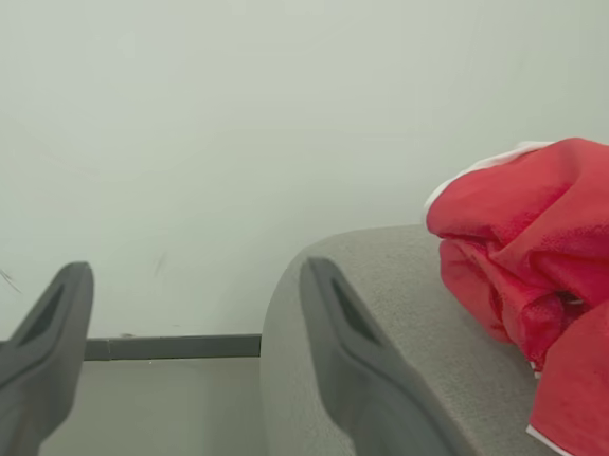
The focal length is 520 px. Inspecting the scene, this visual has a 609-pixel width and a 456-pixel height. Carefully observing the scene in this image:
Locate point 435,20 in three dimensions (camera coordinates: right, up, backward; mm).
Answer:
(167, 276, -778)

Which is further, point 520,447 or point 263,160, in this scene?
point 263,160

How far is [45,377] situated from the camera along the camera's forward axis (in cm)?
7.5

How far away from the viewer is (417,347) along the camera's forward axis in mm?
402

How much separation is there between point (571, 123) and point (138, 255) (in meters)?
0.672

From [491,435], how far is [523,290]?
3.35 inches

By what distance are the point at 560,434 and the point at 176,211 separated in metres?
0.648

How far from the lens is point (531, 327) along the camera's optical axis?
1.023ft

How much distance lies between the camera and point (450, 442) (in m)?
0.077

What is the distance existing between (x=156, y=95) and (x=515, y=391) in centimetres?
59.7

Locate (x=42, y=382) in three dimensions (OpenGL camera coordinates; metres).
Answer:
(-0.040, -0.024, -0.074)

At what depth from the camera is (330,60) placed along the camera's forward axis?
0.775 m

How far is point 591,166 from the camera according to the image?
0.309m

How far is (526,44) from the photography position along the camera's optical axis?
81.3cm

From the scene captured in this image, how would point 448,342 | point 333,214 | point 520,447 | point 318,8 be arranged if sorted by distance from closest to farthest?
point 520,447
point 448,342
point 318,8
point 333,214

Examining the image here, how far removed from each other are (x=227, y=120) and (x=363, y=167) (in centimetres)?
22.0

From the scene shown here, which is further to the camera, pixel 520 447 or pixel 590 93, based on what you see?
pixel 590 93

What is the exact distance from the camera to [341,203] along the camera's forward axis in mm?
867

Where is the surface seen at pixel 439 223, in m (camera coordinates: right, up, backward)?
(0.081, 0.002, -0.363)

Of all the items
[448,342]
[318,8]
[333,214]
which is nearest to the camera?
[448,342]

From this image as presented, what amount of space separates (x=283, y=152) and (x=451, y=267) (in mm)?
480

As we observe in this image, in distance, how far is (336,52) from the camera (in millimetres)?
772

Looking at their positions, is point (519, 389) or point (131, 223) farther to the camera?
point (131, 223)
